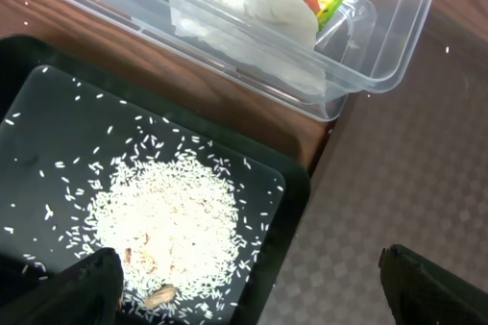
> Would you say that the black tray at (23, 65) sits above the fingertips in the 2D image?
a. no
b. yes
b.
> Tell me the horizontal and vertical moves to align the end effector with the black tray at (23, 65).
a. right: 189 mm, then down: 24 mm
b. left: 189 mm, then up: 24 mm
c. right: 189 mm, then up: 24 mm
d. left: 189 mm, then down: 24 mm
b.
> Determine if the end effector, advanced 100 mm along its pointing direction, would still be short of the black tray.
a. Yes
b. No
a.
